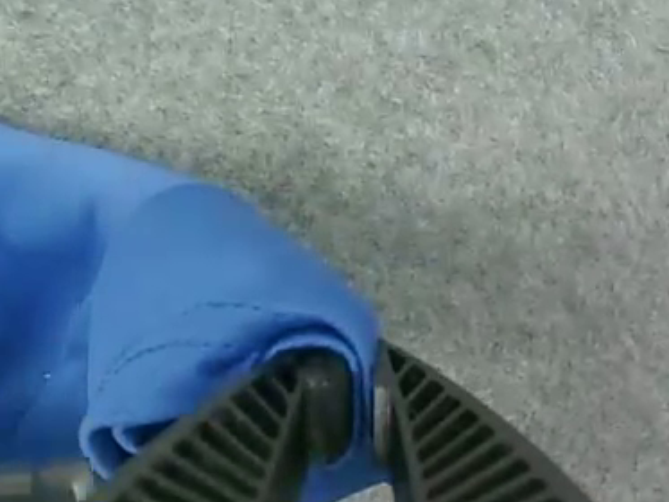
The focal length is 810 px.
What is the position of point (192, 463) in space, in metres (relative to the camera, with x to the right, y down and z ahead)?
(-0.017, 0.026, 0.103)

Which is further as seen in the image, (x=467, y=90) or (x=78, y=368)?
(x=467, y=90)

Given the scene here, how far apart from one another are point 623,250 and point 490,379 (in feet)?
0.290

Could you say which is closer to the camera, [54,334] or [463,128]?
[54,334]

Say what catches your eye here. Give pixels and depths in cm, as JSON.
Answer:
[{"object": "blue cloth", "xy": [0, 264], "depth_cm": 26.8}]

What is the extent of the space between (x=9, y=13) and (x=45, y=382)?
13.8 centimetres

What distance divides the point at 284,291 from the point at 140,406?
3.1 centimetres

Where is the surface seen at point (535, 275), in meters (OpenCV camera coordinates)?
(0.087, 0.011, 0.344)

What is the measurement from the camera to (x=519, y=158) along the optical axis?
0.351 meters

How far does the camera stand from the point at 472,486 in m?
0.096

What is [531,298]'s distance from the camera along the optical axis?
0.342m

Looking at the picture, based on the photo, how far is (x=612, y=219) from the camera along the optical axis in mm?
357

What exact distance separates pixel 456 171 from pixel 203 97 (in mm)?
109

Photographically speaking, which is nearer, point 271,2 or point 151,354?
point 151,354

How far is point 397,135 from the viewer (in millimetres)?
339

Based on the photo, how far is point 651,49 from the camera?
0.375m

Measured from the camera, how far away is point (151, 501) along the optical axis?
0.309ft

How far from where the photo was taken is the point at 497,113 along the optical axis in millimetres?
352
